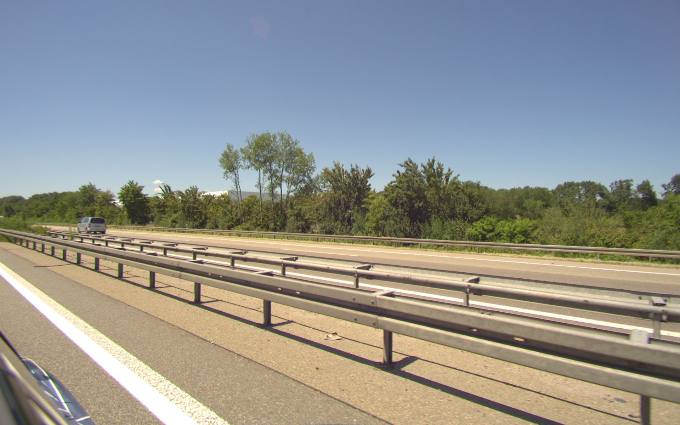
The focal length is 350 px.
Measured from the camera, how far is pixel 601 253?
58.4 feet

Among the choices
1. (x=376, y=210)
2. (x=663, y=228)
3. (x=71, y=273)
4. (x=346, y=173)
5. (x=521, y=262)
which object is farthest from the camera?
(x=346, y=173)

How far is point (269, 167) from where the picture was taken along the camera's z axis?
133 ft

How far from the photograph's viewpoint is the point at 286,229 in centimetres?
3746

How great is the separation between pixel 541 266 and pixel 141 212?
71187 millimetres

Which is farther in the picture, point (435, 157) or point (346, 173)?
point (346, 173)

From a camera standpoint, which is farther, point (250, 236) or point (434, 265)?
point (250, 236)

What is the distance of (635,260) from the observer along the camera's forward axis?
18.1m

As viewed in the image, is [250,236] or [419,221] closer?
[419,221]

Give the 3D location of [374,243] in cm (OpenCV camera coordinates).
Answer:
(322, 251, 2861)

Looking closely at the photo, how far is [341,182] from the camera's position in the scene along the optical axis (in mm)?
33318

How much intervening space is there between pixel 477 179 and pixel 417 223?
5327 mm

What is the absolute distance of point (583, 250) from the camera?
708 inches

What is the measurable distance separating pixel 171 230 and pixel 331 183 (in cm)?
2862

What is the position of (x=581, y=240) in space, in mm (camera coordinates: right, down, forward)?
(14288, 1631, 20459)

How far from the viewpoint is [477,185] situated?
83.6 feet

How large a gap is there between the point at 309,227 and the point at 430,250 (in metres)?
18.1

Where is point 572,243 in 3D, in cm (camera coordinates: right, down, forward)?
(1389, 185, 2066)

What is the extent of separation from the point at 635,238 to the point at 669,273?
8.04 metres

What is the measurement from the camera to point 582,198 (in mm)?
22115

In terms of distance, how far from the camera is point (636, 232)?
1924cm

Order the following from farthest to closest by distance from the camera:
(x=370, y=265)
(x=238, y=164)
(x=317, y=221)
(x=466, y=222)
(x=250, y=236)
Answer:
(x=238, y=164)
(x=250, y=236)
(x=317, y=221)
(x=466, y=222)
(x=370, y=265)

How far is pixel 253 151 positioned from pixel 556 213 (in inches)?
1168
